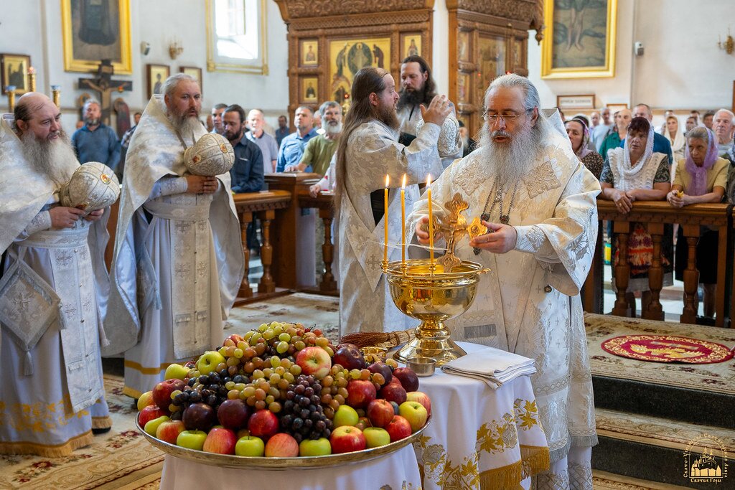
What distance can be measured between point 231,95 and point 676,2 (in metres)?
9.35

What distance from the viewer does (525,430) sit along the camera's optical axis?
2.85 m

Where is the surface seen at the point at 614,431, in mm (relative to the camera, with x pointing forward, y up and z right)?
(4383, -944, 1247)

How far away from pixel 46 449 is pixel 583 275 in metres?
2.73

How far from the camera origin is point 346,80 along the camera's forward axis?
1164 centimetres

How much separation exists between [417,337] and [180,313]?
256 centimetres

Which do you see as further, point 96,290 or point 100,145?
point 100,145

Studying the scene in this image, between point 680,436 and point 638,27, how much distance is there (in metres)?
15.5

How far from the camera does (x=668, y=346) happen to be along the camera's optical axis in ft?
17.3

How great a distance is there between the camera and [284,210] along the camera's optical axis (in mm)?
7258

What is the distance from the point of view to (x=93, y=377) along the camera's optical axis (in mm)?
4410

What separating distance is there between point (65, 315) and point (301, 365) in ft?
7.73

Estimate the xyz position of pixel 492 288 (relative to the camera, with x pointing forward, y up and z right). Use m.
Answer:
(3.30, -0.16, 0.48)

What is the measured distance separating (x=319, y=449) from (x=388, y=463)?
0.87ft

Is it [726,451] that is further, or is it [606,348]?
[606,348]

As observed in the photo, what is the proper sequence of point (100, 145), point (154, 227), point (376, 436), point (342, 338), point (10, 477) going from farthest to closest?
point (100, 145) → point (154, 227) → point (10, 477) → point (342, 338) → point (376, 436)

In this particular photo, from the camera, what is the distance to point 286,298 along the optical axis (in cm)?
708

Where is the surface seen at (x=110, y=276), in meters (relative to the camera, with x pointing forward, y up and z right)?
(5.17, -0.19, -1.53)

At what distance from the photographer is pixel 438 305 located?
8.91 ft

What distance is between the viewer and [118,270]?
4.85 m

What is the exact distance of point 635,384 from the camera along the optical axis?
15.1ft

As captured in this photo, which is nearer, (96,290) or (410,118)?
(96,290)

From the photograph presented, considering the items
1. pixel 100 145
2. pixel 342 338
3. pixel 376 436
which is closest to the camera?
pixel 376 436
